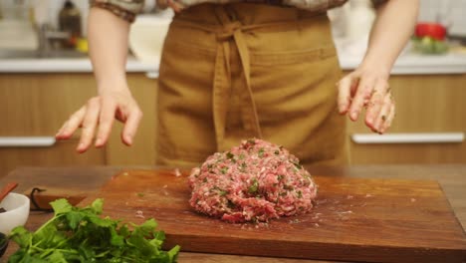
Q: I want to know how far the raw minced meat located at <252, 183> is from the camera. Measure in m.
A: Estimated at 1.745 metres.
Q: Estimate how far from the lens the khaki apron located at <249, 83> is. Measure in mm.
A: Somewhere near 2094 millimetres.
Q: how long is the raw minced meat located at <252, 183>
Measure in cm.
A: It's 20.7 centimetres long.
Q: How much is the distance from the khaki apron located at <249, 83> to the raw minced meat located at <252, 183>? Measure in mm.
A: About 394 millimetres apart.
